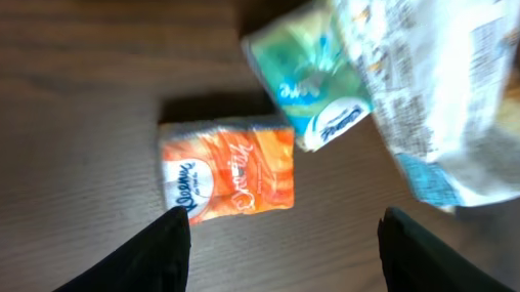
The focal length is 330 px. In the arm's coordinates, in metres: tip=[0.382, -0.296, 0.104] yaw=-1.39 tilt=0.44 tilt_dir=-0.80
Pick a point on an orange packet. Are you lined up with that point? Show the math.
Orange packet: at (225, 155)
Spot straight below the gripper: (220, 139)
Error right in the picture ≈ 0.002 m
Error up in the picture ≈ -0.009 m
Picture right, in the arm's axes = (cos(yaw), sin(yaw)) = (cos(-1.39), sin(-1.39)) = (0.180, -0.984)
Picture up, in the arm's axes = (-sin(yaw), cos(yaw)) = (0.984, 0.180)
Move = error right * picture right + error up * picture up = 0.002 * (0.180, -0.984) + (-0.009) * (0.984, 0.180) = (-0.008, -0.004) m
New position = tip + move = (0.382, -0.296) + (-0.008, -0.004) = (0.374, -0.300) m
Distance to move = sqrt((-0.008)^2 + (-0.004)^2) = 0.009 m
Lined up (within 0.02 m)? 0.009 < 0.02, so yes
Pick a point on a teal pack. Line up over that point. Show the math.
Teal pack: at (307, 76)
Spot straight below the gripper: (220, 139)
Error right in the picture ≈ 0.046 m
Error up in the picture ≈ 0.032 m
Picture right, in the arm's axes = (cos(yaw), sin(yaw)) = (cos(-1.39), sin(-1.39)) = (0.180, -0.984)
Picture up, in the arm's axes = (-sin(yaw), cos(yaw)) = (0.984, 0.180)
Move = error right * picture right + error up * picture up = 0.046 * (0.180, -0.984) + 0.032 * (0.984, 0.180) = (0.040, -0.040) m
New position = tip + move = (0.382, -0.296) + (0.040, -0.040) = (0.422, -0.336) m
Distance to move = sqrt(0.040^2 + (-0.040)^2) = 0.057 m
Already lined up (within 0.02 m)? 0.057 >= 0.02, so no
